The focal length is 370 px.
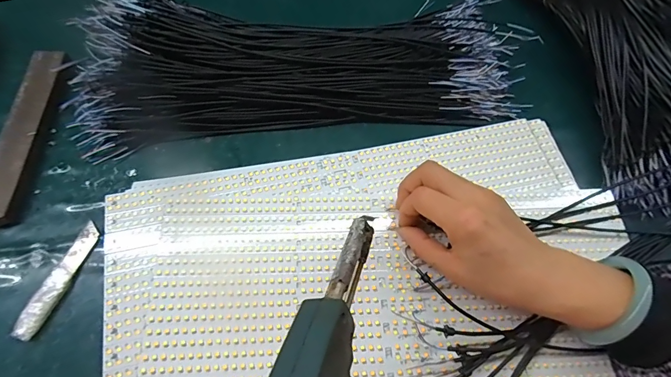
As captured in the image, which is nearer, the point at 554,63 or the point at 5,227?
the point at 5,227

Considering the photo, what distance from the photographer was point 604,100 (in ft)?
1.40

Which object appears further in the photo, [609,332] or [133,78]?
[133,78]

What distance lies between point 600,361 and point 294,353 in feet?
0.87

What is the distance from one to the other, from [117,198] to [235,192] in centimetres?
10.3

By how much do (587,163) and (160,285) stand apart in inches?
17.91

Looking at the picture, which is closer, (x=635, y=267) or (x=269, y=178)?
(x=635, y=267)

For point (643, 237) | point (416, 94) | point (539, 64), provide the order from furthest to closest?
point (539, 64) > point (416, 94) > point (643, 237)

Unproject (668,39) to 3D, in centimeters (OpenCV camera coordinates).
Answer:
(37.6, -17.0, 41.6)

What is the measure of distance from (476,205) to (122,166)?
34.7cm

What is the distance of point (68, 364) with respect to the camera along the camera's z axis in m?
0.32

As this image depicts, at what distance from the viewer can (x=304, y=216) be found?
336mm

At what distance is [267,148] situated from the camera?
0.40 meters

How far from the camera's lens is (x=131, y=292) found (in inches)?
11.90

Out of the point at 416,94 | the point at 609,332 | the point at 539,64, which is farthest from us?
the point at 539,64

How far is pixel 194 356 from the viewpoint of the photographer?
0.29 meters

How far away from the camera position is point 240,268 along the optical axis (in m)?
0.32

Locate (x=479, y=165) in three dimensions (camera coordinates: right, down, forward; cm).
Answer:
(14.3, -2.3, 37.0)

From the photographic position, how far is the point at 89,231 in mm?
358

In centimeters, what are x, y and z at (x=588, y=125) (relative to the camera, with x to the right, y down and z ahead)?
(29.5, -7.4, 43.3)

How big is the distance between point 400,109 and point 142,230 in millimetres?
289

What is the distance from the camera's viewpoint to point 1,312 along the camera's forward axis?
329 millimetres

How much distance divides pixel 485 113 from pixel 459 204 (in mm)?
208
